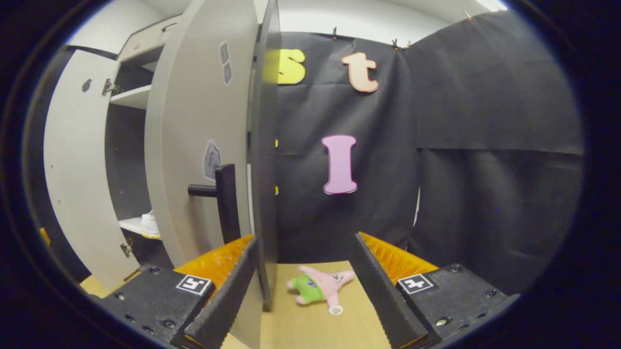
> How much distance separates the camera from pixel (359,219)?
About 955 mm.
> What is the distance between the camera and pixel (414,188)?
Around 924 mm.
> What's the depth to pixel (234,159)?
The depth is 270 mm.
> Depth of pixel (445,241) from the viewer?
708 mm.
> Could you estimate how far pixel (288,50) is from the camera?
Estimated at 810 mm.
